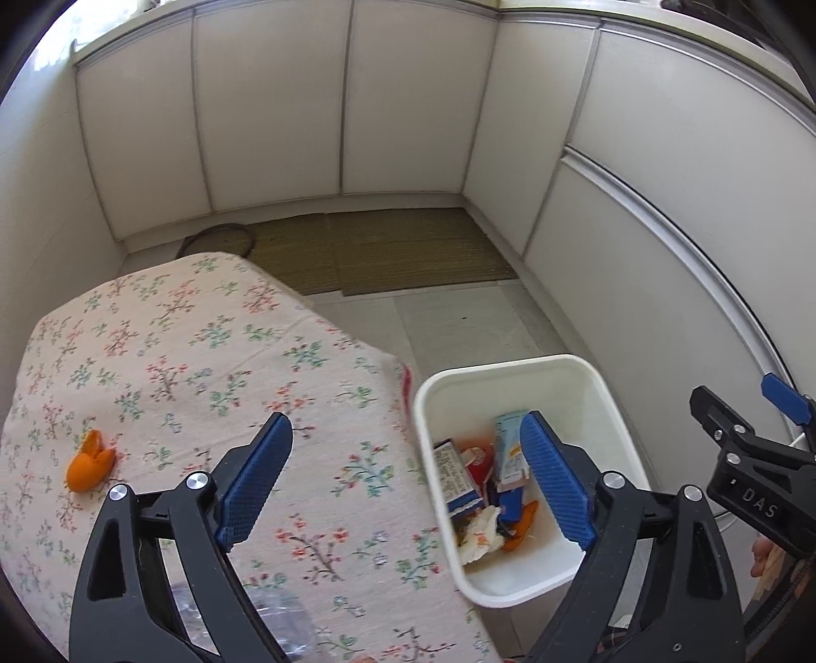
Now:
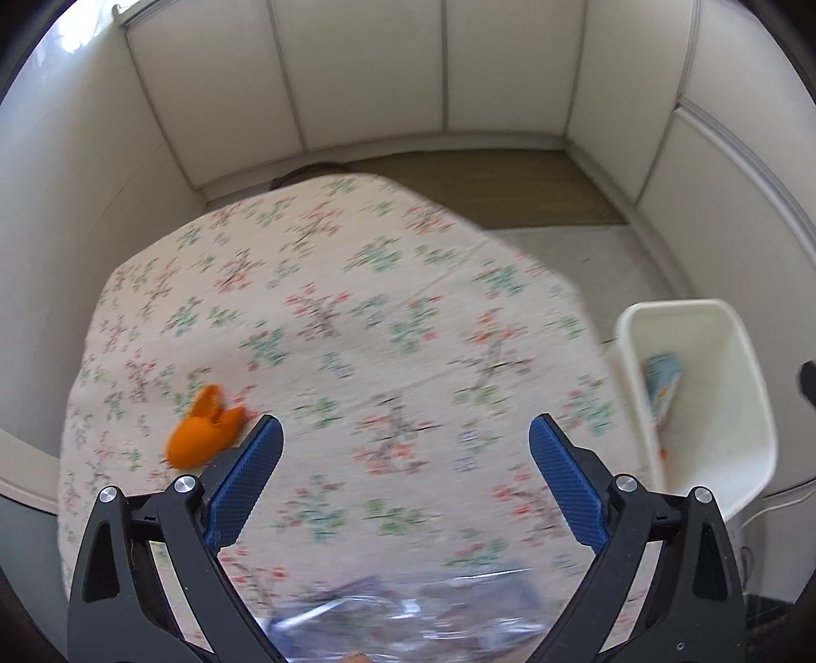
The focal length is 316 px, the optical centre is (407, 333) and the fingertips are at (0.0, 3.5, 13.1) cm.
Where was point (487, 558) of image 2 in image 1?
[273, 587]
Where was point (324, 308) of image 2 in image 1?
[169, 376]
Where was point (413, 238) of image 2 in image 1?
[246, 317]
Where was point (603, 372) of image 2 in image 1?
[387, 438]
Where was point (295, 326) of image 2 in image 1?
[149, 389]
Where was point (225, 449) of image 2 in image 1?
[103, 479]
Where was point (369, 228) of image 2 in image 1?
[215, 307]
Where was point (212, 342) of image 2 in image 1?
[98, 397]
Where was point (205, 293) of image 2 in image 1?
[97, 355]
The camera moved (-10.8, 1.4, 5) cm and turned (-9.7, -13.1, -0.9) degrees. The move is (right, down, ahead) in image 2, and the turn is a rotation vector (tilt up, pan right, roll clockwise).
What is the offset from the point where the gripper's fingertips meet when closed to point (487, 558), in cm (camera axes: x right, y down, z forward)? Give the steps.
In image 1: (273, 587)
Lens distortion: too large to triangulate
Estimated depth: about 15.4 cm
Right of the camera: about 5.0 cm
Down from the camera: about 13.9 cm
From the fingertips = (right, down, depth) - fingertips = (5.0, 13.9, 15.4) - (0.0, 3.5, 13.1) = (5.0, 10.4, 2.3) cm
Between the fingers? no
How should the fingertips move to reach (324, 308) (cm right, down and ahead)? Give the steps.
In image 1: (169, 376)
Lens distortion: too large to triangulate
Estimated depth: about 24.5 cm
Right of the camera: about -6.7 cm
Down from the camera: about -2.0 cm
From the fingertips = (right, down, depth) - fingertips = (-6.7, -2.0, 24.5) - (0.0, 3.5, 13.1) = (-6.7, -5.5, 11.4) cm
Between the fingers? no
